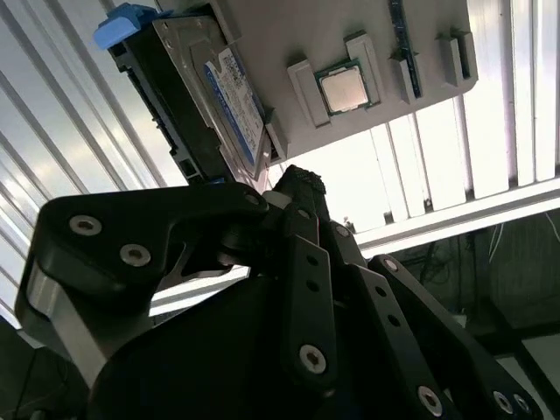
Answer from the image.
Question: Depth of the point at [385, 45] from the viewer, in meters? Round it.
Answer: 0.26 meters

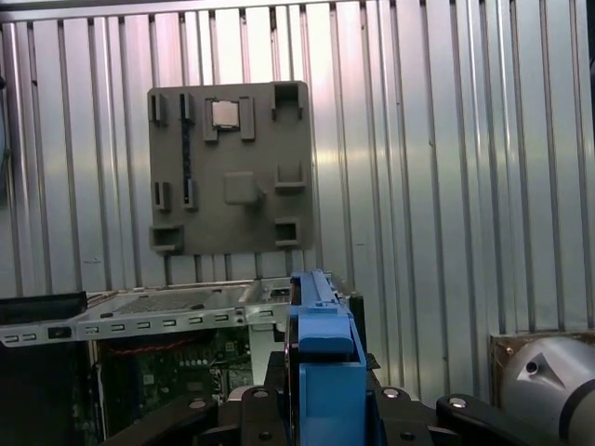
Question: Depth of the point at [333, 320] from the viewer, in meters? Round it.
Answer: 0.13 meters

